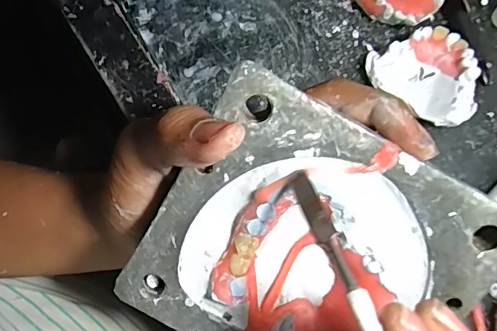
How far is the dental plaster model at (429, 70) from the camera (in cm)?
29.4
